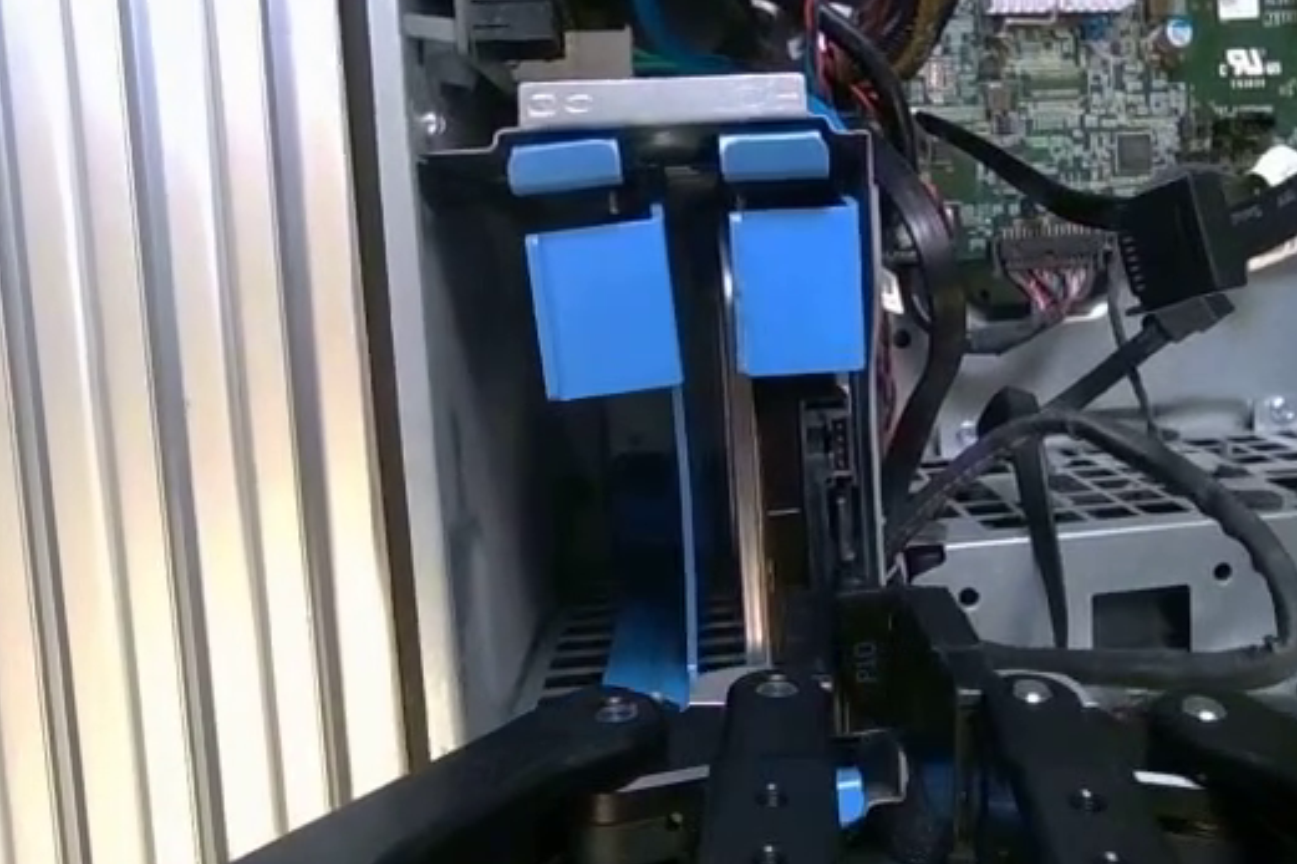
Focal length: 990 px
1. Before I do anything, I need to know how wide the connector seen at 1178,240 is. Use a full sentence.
The physical width of the connector seen at 1178,240 comes out to 1.4 cm.
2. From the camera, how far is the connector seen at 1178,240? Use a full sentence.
Looking through the camera, the connector seen at 1178,240 is about 11.5 cm away.
